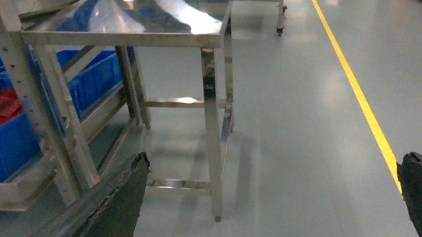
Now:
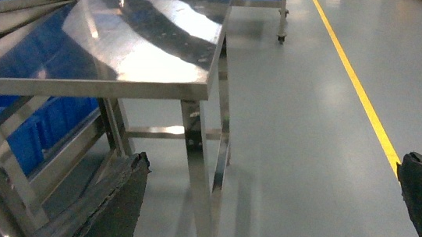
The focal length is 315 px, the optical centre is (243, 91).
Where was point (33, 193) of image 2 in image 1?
[81, 132]
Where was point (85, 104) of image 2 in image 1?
[110, 79]
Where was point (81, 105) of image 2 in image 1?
[107, 79]
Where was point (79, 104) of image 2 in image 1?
[106, 77]
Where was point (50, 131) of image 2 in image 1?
[84, 95]
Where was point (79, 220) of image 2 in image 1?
on the gripper
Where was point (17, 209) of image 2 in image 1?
[70, 143]
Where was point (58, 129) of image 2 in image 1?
[89, 95]
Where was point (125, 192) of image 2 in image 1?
on the gripper
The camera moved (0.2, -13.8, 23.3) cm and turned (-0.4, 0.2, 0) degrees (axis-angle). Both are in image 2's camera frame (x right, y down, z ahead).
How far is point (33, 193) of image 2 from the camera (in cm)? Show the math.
Match in image 1: (81, 132)
Lens distortion: small
With the camera's turn undone = (81, 132) rotated by (0.4, -0.2, 0) degrees = (80, 130)
Parallax in y = 130 - 193 = -63 px
Pixels from centre = 130 - 91 = 39 px
Depth = (focal length * move down - pixels from centre * move ahead) / parallax = (315 * (-13.8) - 39 * 23.3) / (-63) = (-4347 - 908.7) / (-63) = -5255.7 / (-63) = 83.4 cm
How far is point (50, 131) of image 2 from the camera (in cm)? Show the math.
Match in image 1: (84, 95)
Lens distortion: small
With the camera's turn undone = (84, 95) rotated by (0.4, -0.2, 0) degrees = (83, 93)
Parallax in y = 93 - 131 = -38 px
Pixels from centre = 93 - 91 = 2 px
Depth = (focal length * move down - pixels from centre * move ahead) / parallax = (315 * (-13.8) - 2 * 23.3) / (-38) = (-4347 - 46.6) / (-38) = -4393.6 / (-38) = 115.6 cm
